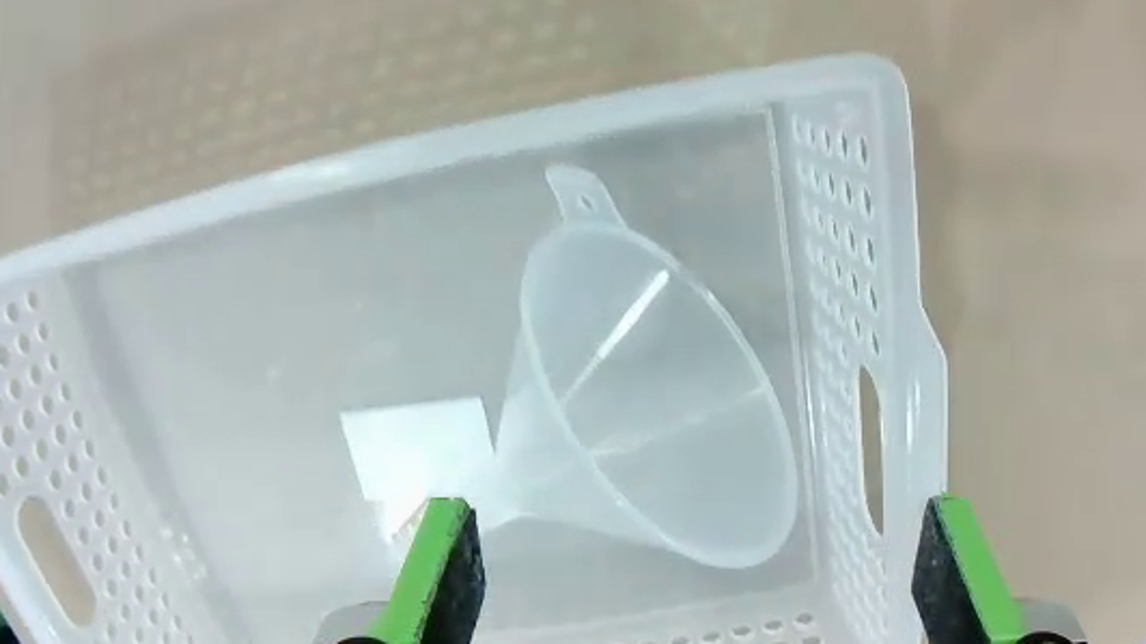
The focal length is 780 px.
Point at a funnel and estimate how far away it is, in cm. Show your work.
Location: (645, 436)
Edges: (516, 345), (781, 413)
Apparent span = sqrt((781 - 516)**2 + (413 - 345)**2) = 274 px
Real span ~ 9.1 cm
Distance from the camera = focal length * real span / apparent span = 780 * 9.1 / 274 = 25.9 cm
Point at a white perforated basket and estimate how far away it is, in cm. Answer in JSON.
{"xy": [175, 352], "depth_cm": 23.9}
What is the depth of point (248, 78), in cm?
21.0
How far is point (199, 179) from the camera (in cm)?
22.0
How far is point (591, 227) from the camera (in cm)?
23.6
